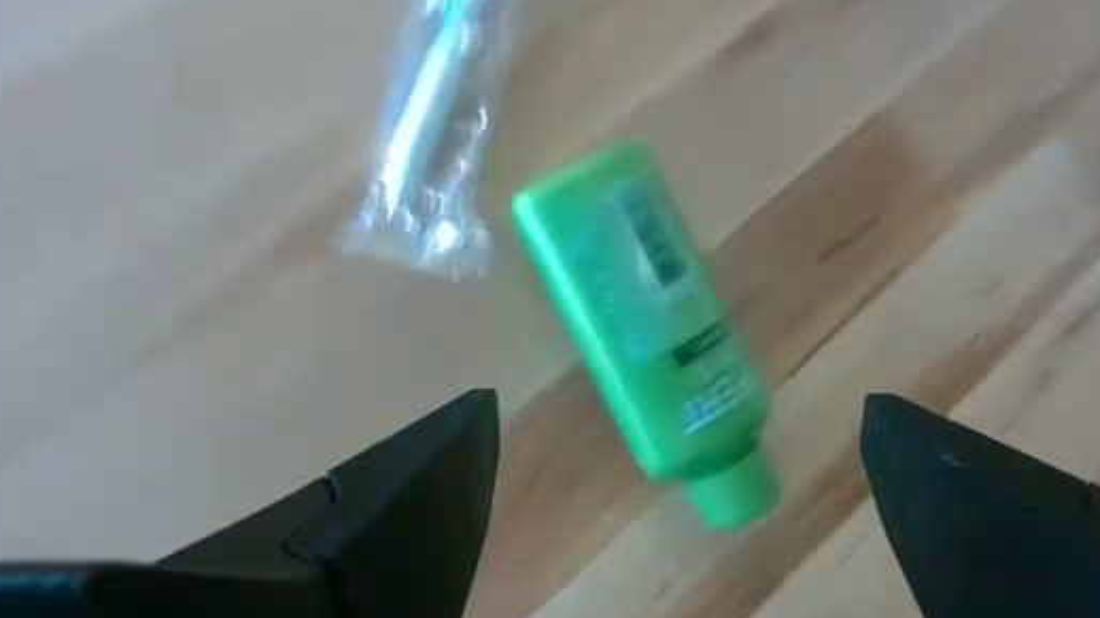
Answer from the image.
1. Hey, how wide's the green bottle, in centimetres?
3.8
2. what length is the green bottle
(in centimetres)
10.2
